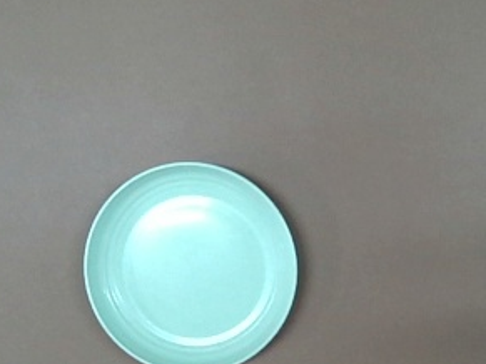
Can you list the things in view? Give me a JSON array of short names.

["mint-green plate", "plain brownish-grey surface"]

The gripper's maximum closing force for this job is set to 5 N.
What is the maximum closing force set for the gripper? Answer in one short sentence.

The gripper's maximum closing force is set to 5 N.

Does the green plate seen at <191, 267> surpass 100 millimetres in width?

Yes

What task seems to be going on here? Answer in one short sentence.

No task is clearly under way, as the photo just shows an empty plate on a plain surface.

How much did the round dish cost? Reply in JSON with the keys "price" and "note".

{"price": null, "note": "The price can't be told from the photo."}

